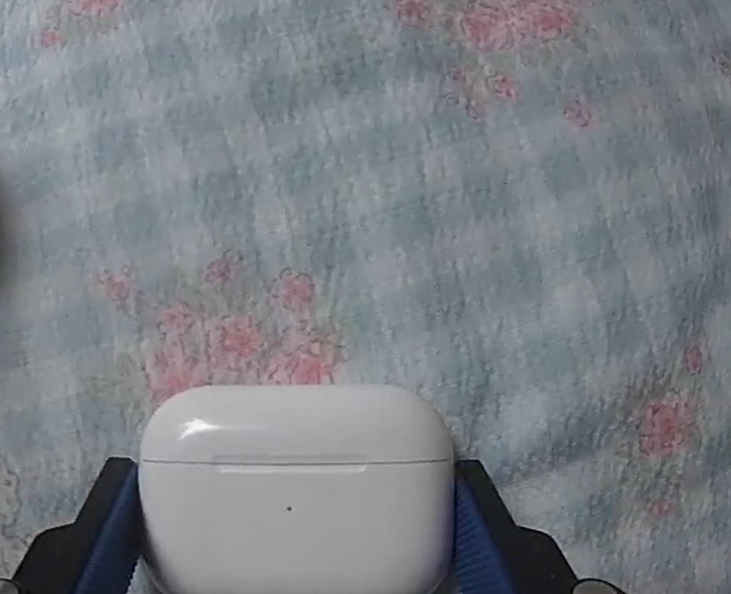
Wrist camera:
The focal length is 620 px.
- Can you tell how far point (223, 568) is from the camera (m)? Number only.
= 0.100
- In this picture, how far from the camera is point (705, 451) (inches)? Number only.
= 4.9
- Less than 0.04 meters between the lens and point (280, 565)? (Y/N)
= N
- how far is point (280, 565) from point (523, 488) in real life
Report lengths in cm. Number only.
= 5.2
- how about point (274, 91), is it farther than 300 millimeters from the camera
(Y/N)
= N
